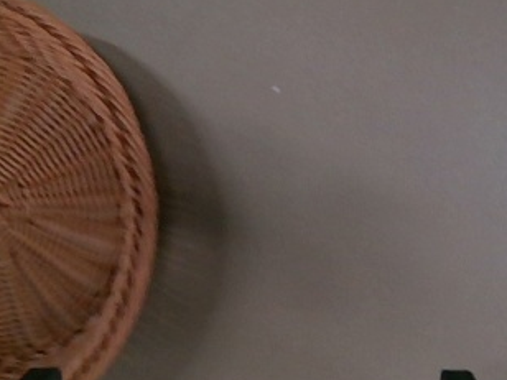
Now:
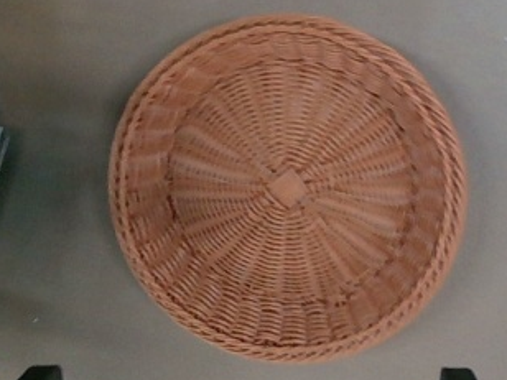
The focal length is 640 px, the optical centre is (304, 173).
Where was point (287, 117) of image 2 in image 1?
[1, 123]
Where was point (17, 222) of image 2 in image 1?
out of view
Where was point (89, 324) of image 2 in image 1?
out of view
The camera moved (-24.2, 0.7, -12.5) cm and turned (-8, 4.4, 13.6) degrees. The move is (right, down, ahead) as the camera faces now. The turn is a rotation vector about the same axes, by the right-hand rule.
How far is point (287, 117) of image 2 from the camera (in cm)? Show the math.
Match in image 1: (1, 123)
Lens distortion: small
Corrected for the turn = (1, 123) rotated by (8, -4.4, -13.6) degrees = (-80, 112)
Disparity in x = -80 - 287 = -367 px
Pixels from centre = -80 - 304 = -384 px
Depth = (focal length * move right - pixels from centre * move ahead) / disparity = (640 * (-24.2) - (-384) * (-12.5)) / (-367) = (-15488 - 4800) / (-367) = -20288 / (-367) = 55.3 cm
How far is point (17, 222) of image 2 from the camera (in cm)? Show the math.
Match in image 1: out of view, so can't triangulate
Depth by eye ≈ 61.2 cm
